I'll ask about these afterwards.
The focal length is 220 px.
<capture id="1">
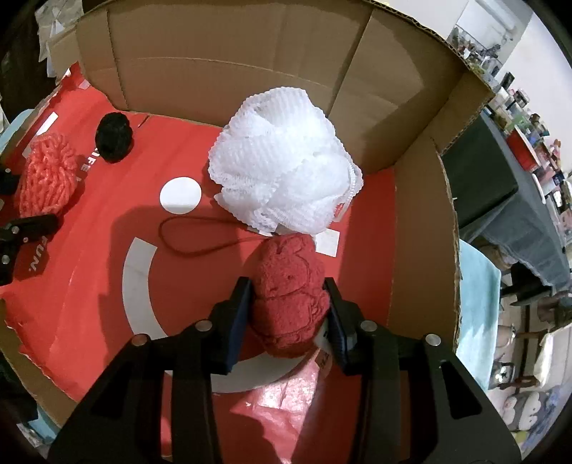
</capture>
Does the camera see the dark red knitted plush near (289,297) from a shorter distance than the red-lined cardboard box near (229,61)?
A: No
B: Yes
B: Yes
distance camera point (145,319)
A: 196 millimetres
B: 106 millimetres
B: 106 millimetres
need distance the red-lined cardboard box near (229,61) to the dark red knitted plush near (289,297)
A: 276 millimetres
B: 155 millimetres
B: 155 millimetres
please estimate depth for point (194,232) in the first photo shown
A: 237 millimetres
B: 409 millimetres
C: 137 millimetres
C: 137 millimetres
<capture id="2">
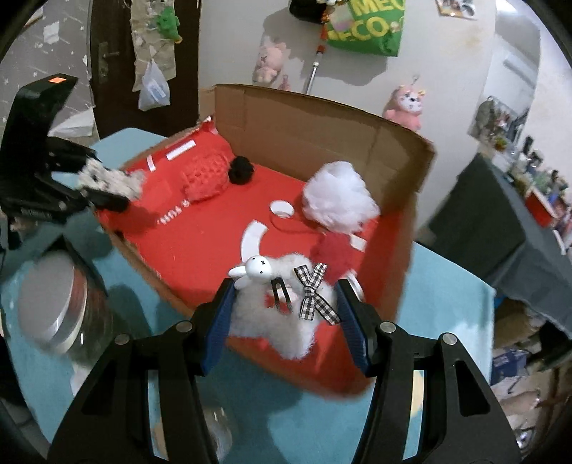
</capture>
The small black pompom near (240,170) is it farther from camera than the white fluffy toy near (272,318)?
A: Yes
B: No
A: Yes
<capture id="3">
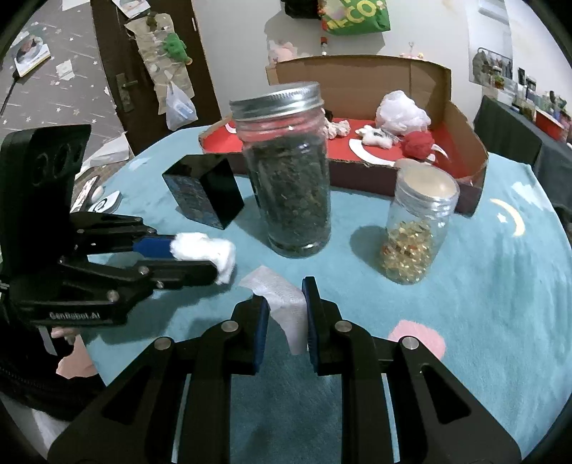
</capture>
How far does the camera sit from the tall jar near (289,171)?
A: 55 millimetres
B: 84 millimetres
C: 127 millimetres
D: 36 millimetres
C: 127 millimetres
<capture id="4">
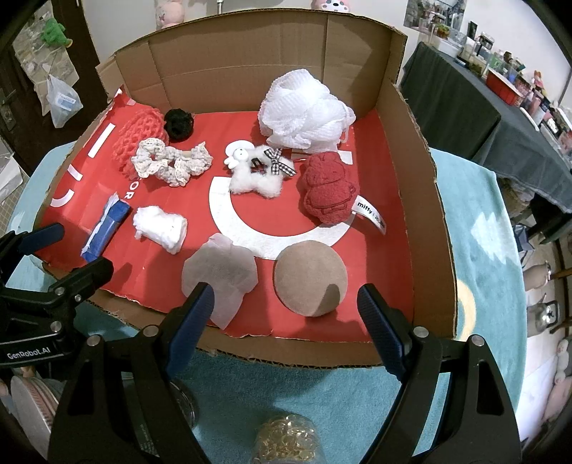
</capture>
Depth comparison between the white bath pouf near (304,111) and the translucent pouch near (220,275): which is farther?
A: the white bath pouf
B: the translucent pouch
A: the white bath pouf
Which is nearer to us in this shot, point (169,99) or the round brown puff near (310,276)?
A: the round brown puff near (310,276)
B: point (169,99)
A: the round brown puff near (310,276)
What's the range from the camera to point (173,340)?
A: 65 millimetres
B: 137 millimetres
A: 65 millimetres
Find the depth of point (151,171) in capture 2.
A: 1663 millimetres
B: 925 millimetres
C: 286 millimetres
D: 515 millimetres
C: 286 millimetres
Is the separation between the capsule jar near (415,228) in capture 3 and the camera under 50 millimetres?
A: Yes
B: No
B: No
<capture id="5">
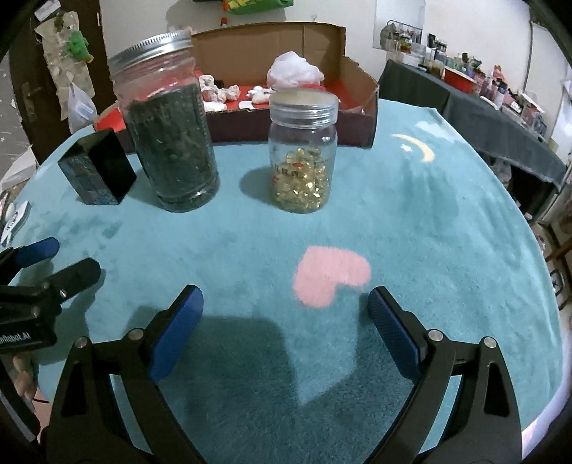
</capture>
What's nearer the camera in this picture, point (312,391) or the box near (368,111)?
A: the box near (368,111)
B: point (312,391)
B: point (312,391)
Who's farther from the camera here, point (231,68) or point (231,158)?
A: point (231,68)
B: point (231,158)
A: point (231,68)
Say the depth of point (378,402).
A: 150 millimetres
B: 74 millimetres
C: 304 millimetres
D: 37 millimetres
B: 74 millimetres
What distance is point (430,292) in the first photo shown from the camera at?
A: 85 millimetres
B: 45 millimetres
A: 85 millimetres
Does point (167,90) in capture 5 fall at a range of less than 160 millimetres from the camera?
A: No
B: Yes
B: Yes
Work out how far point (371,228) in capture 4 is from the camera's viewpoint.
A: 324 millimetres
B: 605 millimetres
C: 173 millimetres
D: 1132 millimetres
C: 173 millimetres
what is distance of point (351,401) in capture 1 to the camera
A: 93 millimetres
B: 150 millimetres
A: 93 millimetres
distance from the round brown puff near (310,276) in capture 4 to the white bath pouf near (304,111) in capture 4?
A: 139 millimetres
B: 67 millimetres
A: 139 millimetres
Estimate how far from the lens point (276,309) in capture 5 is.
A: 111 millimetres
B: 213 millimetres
A: 111 millimetres
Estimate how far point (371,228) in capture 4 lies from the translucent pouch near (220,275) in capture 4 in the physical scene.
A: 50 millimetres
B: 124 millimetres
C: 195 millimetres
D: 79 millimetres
B: 124 millimetres
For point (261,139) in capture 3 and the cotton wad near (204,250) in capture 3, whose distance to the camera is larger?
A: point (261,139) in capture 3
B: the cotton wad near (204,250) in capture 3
B: the cotton wad near (204,250) in capture 3
